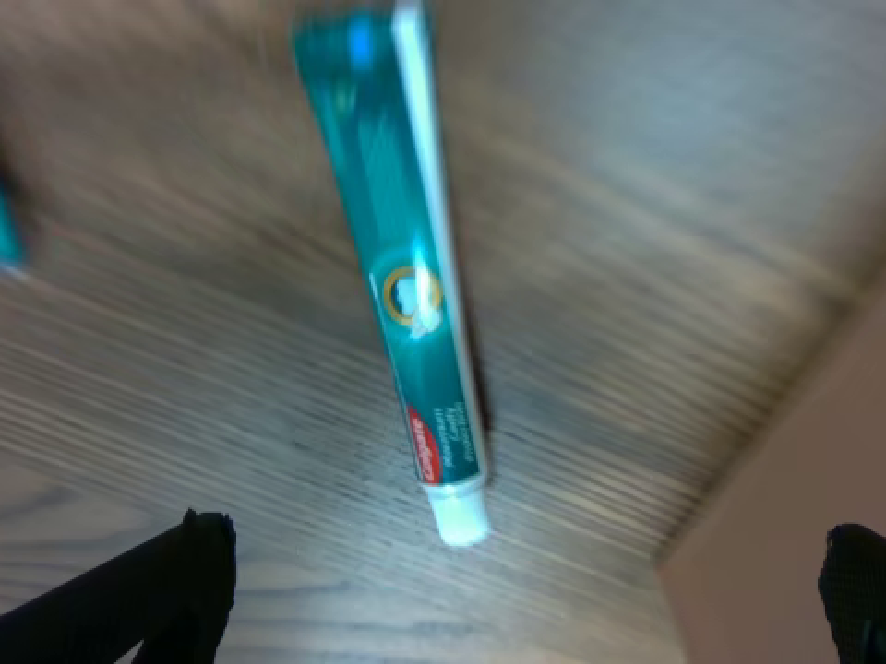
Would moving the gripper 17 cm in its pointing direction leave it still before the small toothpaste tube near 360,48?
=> No
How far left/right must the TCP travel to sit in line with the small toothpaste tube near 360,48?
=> Around 3.9 cm to the left.
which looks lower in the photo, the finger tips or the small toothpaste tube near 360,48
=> In the photo, the finger tips appear lower than the small toothpaste tube near 360,48.
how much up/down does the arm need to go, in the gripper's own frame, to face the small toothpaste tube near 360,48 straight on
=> Looks like 7.1 cm up.
